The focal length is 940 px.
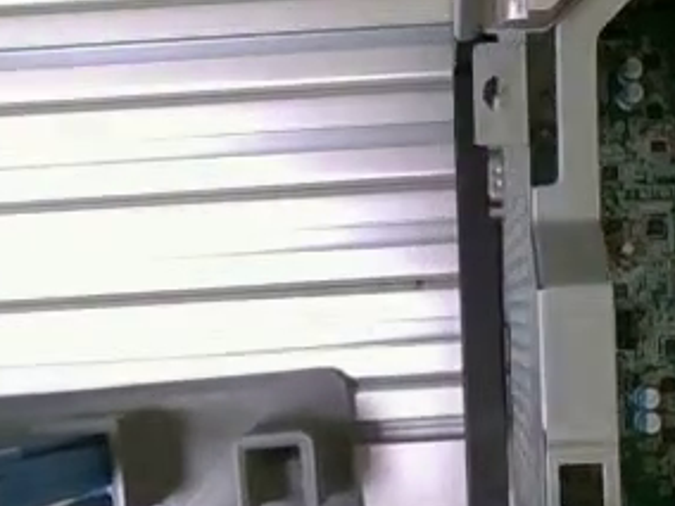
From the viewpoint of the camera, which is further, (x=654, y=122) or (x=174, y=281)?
(x=174, y=281)

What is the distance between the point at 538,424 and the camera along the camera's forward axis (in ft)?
0.682

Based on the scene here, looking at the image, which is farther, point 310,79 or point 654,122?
point 310,79

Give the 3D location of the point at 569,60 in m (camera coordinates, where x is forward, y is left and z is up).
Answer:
(0.223, -0.055, 0.046)

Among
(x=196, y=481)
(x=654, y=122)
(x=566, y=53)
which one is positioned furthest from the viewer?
(x=196, y=481)

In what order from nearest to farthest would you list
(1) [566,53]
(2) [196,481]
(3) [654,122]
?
1. (1) [566,53]
2. (3) [654,122]
3. (2) [196,481]

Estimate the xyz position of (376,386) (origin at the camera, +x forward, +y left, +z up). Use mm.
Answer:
(375, -16, -54)

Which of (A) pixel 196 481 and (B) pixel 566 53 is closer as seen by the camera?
(B) pixel 566 53

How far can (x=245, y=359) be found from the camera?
0.381 m

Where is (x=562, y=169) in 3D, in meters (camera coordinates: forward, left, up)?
(0.221, -0.054, 0.020)

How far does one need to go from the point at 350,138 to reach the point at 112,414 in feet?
0.481

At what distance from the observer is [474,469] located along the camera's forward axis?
35.4 centimetres

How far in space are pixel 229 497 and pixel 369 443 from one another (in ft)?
0.198

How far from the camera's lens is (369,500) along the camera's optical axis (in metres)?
0.372

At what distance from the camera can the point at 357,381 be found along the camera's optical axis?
1.232 feet

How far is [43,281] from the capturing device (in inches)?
15.49

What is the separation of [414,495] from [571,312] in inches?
7.42

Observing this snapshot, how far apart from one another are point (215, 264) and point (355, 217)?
0.059m

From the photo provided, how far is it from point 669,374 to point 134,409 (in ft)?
0.697

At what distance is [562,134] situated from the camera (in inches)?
8.73

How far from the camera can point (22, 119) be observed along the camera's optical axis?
39.9 centimetres

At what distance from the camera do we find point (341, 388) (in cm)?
37.4

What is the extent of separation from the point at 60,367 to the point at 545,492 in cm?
24.4
